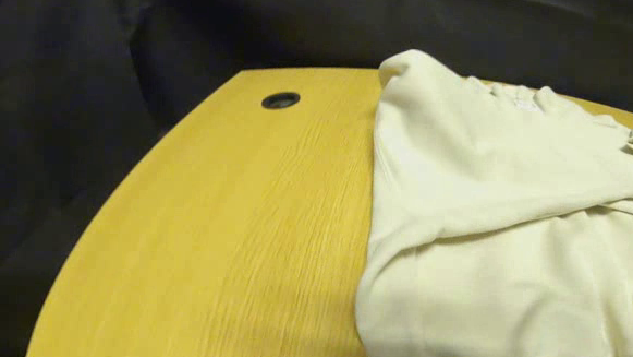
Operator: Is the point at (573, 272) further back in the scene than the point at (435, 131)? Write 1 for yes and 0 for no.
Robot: 0
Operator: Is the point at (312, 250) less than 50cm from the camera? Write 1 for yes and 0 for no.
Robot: 1
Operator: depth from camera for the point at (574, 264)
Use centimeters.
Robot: ~18.2cm
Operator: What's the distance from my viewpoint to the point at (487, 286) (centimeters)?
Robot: ~19.4cm
